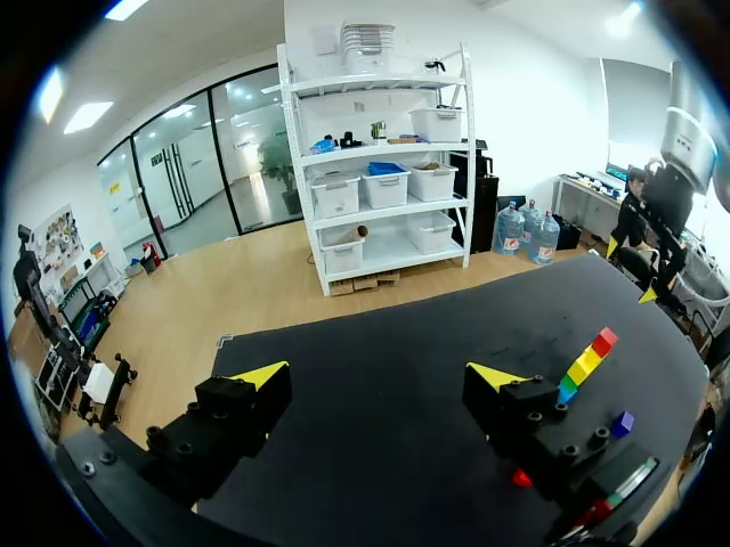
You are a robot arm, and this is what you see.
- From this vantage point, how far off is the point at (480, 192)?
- 1651 mm
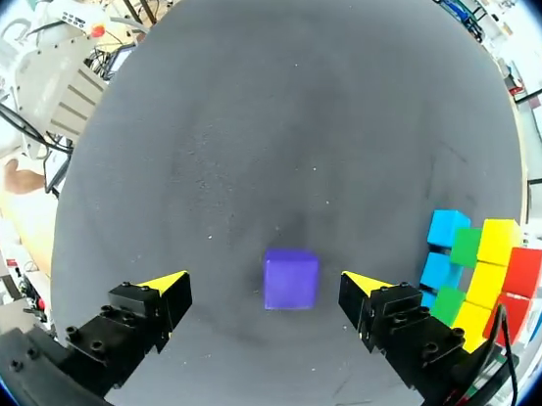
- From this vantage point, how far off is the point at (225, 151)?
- 137 mm
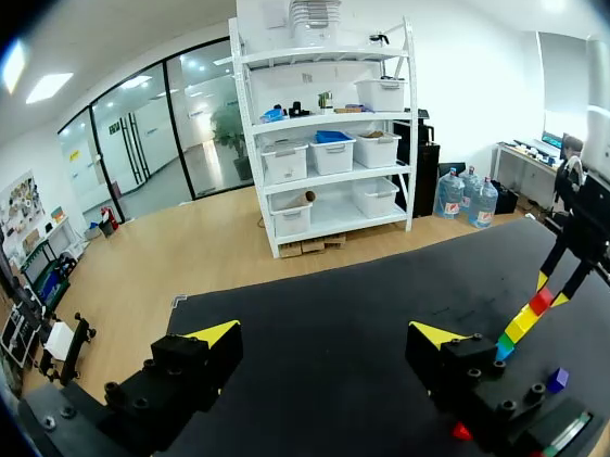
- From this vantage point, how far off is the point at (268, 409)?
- 246 mm
